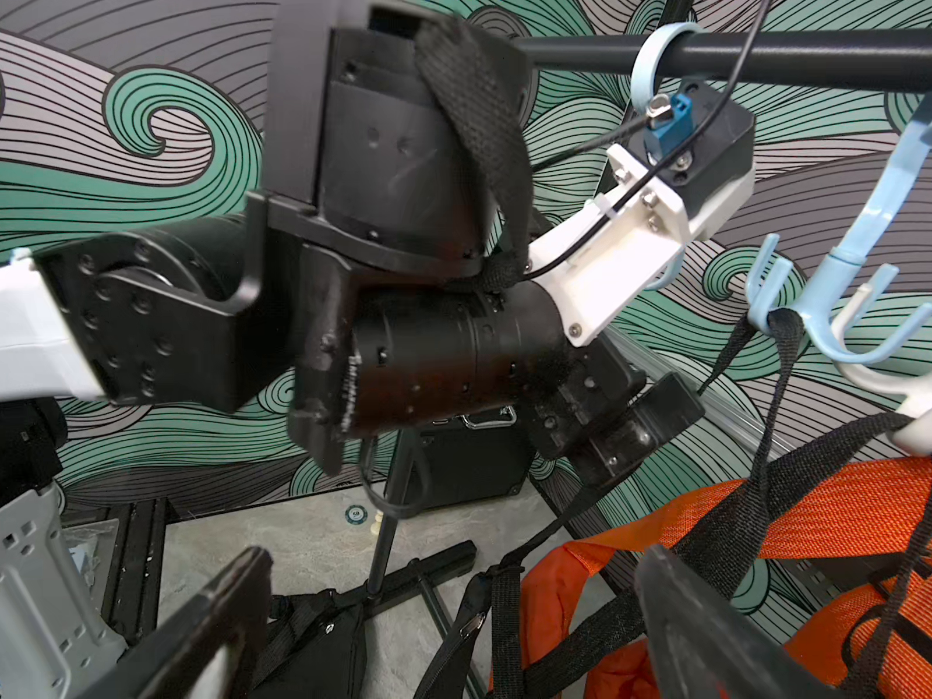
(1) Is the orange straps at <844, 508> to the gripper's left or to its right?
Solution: right
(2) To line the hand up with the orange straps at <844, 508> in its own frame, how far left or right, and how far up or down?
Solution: right: 0.191m, down: 0.062m
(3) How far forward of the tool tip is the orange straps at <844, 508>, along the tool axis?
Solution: 0.075m
